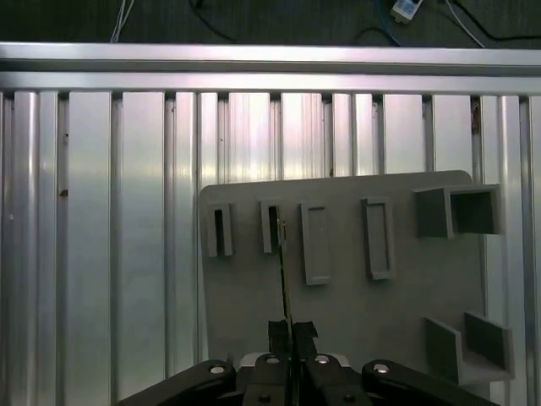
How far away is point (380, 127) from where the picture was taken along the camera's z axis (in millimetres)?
260

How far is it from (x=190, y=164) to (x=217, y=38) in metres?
0.998

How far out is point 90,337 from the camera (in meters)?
0.244

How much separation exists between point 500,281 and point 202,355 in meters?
0.236

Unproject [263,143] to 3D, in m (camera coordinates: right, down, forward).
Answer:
(-0.004, -0.049, 0.255)

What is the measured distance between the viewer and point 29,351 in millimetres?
241

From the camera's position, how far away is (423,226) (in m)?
0.241

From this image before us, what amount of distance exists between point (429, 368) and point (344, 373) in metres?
0.178

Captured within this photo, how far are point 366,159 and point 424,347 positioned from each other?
0.479 feet

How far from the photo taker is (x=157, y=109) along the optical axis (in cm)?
25.2

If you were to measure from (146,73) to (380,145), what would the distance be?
18.7 cm

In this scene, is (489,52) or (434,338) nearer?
(434,338)

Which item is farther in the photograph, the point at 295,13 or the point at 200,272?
the point at 295,13

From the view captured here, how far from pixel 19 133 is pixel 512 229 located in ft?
1.267

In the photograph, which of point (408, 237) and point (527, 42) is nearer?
point (408, 237)

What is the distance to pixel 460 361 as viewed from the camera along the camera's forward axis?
0.209m

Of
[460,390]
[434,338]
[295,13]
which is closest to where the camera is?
[460,390]

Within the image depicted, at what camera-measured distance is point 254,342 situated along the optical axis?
0.242 m

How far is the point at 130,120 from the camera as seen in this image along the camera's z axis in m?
0.251

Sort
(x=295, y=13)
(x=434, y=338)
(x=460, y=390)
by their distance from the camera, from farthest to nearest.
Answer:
(x=295, y=13)
(x=434, y=338)
(x=460, y=390)

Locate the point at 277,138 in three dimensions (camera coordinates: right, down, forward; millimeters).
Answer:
(7, -53, 257)

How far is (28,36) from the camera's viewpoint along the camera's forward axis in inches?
42.52

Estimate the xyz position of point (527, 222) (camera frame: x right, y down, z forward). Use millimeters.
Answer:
(206, 11, 263)
